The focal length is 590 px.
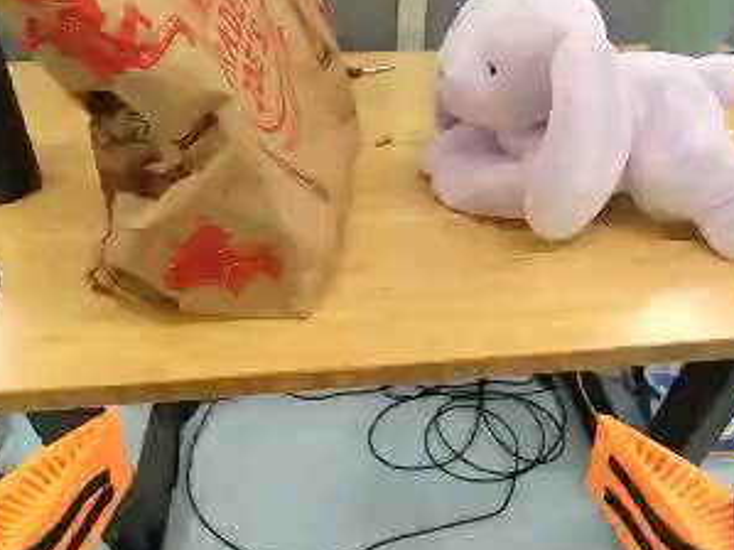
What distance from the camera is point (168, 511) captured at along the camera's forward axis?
104.8 cm

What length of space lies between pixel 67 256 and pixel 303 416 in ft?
2.71

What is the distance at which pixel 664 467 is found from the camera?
0.484 ft

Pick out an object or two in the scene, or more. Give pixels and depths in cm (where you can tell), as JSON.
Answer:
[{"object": "brown paper bag", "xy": [217, 45]}, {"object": "wooden table", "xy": [398, 342], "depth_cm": 41.7}]

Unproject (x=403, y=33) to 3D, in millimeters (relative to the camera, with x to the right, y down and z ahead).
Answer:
(59, -397, 990)

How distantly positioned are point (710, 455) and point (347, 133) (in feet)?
3.39

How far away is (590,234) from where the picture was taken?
20.54 inches

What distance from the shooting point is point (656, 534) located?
0.14 meters

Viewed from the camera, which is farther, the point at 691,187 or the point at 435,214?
the point at 435,214

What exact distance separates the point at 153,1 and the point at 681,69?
1.329 feet

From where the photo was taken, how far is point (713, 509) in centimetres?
13.5

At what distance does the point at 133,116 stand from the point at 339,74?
1.086ft

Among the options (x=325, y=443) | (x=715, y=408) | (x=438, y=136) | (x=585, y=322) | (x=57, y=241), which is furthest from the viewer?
(x=325, y=443)

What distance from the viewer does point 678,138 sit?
1.539 ft

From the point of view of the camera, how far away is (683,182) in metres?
0.48

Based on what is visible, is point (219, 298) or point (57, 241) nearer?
point (219, 298)

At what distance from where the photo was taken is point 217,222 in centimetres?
37.0

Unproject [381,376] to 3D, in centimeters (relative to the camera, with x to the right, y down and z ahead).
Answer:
(1.0, 7.1, 40.6)
